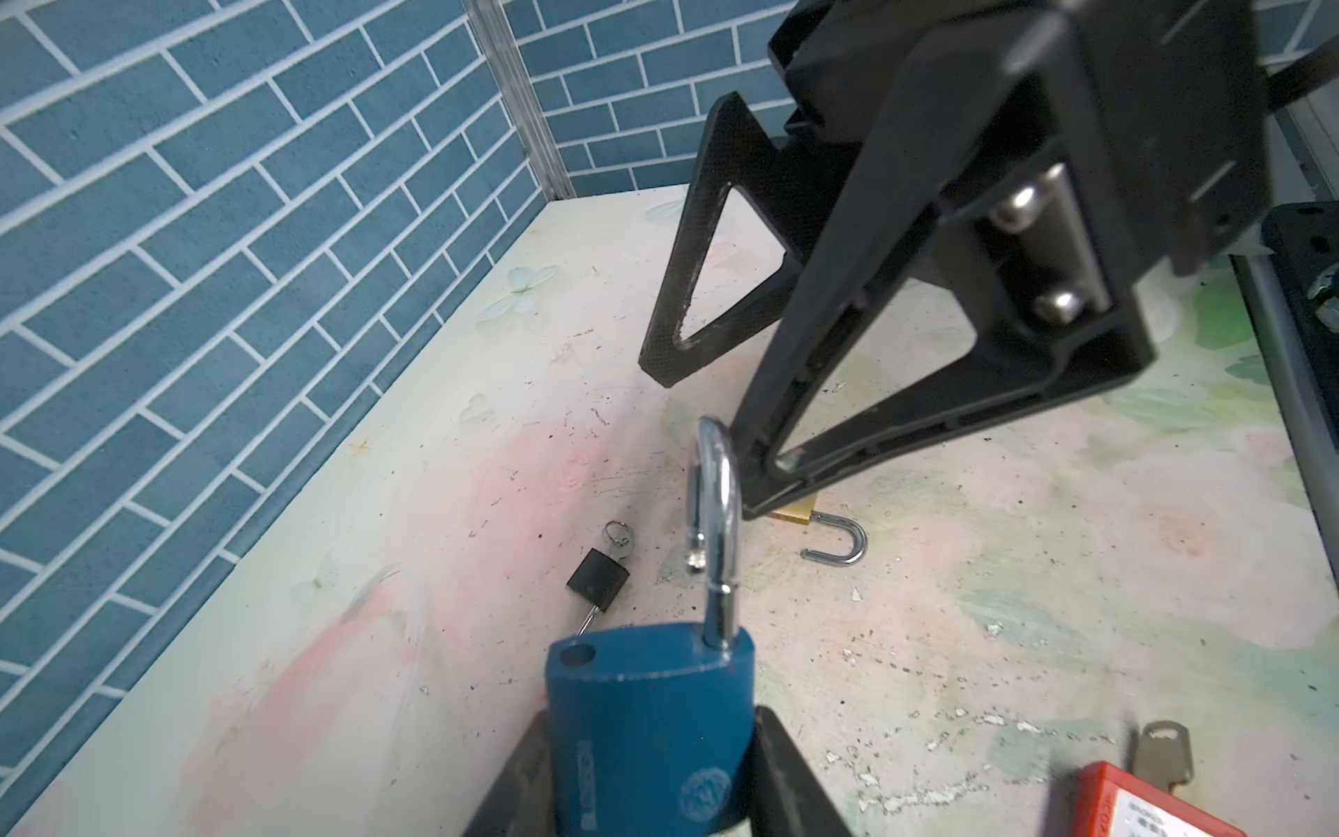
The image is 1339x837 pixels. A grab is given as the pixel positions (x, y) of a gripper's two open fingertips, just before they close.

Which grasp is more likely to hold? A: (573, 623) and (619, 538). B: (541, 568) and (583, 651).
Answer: A

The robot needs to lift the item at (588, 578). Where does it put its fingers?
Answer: [[573, 563], [630, 603]]

